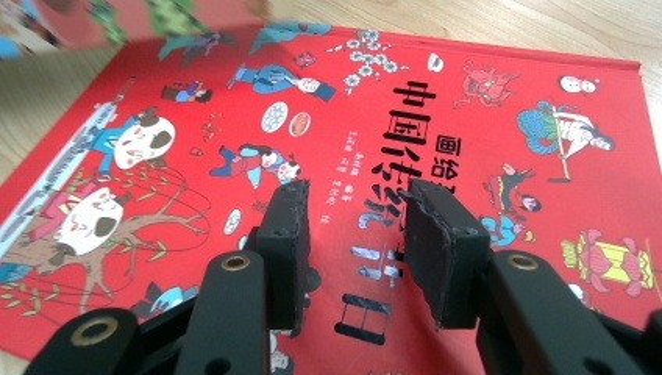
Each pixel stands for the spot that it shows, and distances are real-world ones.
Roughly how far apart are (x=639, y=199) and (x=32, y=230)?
219mm

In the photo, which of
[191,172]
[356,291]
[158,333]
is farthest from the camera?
[191,172]

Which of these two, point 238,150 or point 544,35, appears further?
point 544,35

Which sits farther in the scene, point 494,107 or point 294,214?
point 494,107

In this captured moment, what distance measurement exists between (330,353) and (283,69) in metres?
0.124

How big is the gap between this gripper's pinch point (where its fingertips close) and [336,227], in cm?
1.2

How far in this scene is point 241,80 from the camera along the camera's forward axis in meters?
0.159

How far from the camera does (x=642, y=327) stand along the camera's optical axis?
3.75 inches

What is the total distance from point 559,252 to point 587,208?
21 millimetres

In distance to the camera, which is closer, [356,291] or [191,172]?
[356,291]

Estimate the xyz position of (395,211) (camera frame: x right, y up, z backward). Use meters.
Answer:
(0.023, -0.009, -0.119)

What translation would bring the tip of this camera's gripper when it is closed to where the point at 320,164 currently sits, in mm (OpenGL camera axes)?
(-12, 15, -19)

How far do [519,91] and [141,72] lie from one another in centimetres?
17.7

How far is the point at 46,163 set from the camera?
143 mm

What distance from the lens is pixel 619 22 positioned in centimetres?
17.8

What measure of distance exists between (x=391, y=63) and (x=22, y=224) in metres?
0.166

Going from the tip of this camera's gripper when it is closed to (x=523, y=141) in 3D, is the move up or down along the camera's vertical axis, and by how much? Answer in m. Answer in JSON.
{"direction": "up", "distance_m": 0.024}

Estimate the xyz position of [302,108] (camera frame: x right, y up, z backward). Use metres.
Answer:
(-0.012, 0.034, -0.148)

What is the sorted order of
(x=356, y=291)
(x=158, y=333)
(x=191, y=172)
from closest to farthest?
(x=158, y=333), (x=356, y=291), (x=191, y=172)

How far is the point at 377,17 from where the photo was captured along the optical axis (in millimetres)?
195

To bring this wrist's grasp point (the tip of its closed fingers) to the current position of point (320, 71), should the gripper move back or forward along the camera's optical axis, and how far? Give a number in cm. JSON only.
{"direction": "forward", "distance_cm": 4.6}

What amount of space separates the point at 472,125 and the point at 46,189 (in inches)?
6.85

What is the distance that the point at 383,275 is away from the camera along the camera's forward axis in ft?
0.356

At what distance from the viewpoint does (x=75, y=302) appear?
11.2 cm

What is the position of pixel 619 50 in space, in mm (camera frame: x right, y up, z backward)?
(143, 68, -168)

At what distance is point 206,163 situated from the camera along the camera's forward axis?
0.448ft

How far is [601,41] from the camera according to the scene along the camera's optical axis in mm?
172
